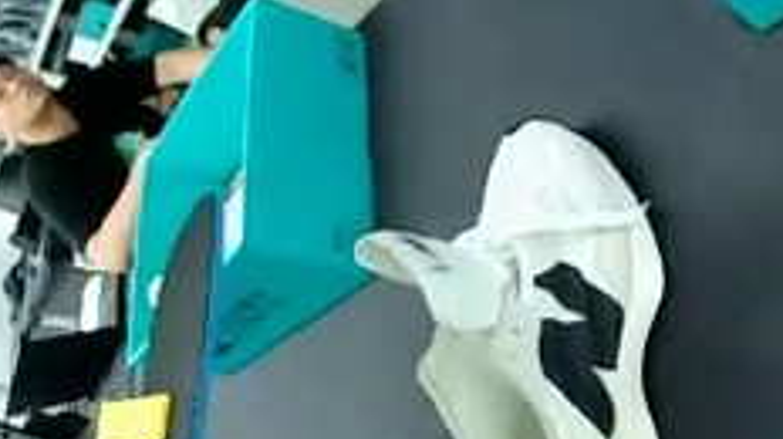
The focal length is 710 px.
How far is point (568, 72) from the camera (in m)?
0.498
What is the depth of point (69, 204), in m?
1.450
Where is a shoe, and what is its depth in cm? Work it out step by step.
Location: (548, 295)
Edge pixels: (424, 388), (654, 321)
Apparent size = √((654 − 424)² + (388 − 321)²) = 240 px
Real size ≈ 14.0 cm
Distance from the camera = focal length × real size ÷ apparent size = 710 × 14.0 ÷ 240 = 41.4 cm
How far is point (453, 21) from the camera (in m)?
0.620
